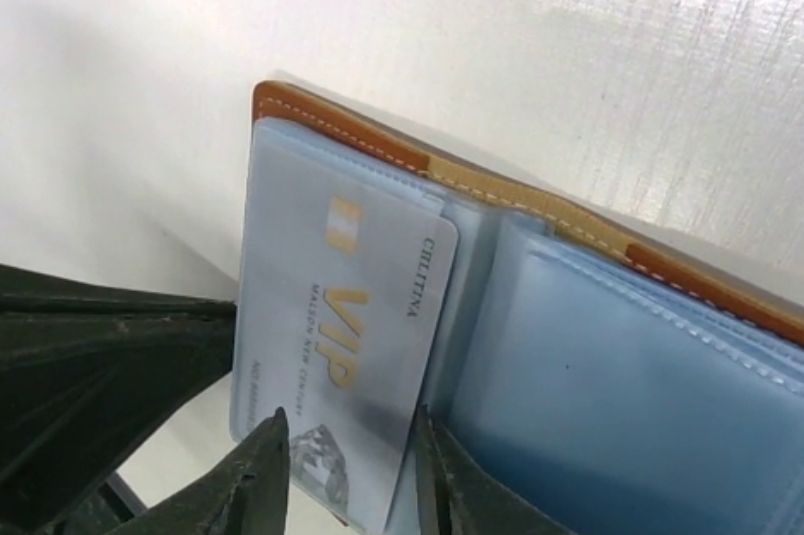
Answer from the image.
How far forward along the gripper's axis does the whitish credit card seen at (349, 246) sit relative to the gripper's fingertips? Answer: 2.7 cm along the approach axis.
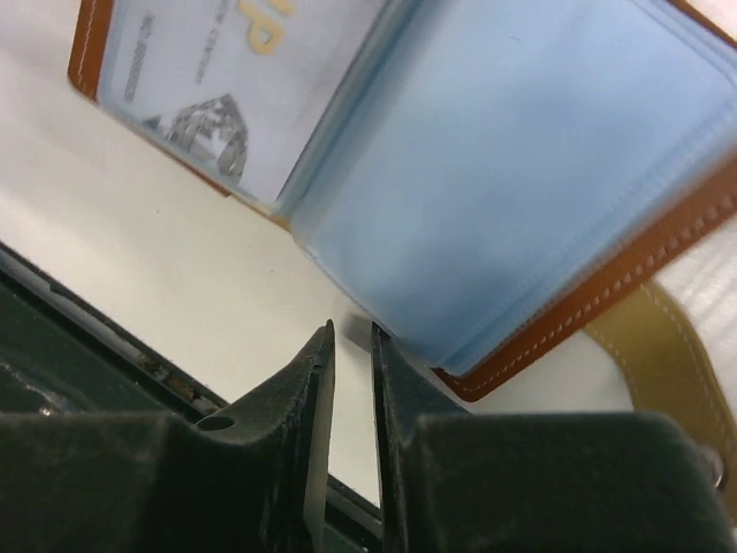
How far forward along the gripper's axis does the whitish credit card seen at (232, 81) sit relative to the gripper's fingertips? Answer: 3.4 cm along the approach axis.
